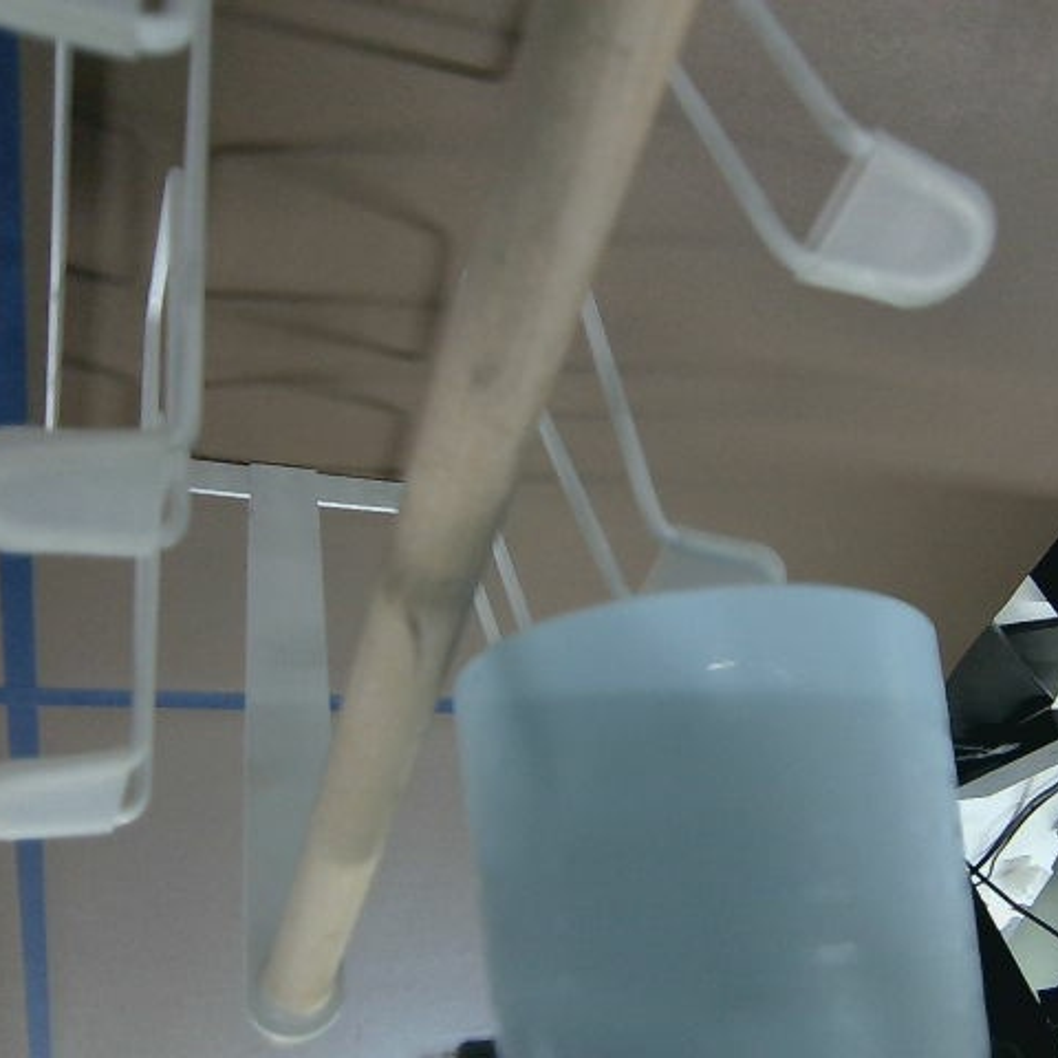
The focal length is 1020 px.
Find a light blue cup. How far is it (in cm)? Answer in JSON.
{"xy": [713, 772], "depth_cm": 11.6}
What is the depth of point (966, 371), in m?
0.370
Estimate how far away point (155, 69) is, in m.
0.238
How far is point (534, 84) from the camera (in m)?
0.094
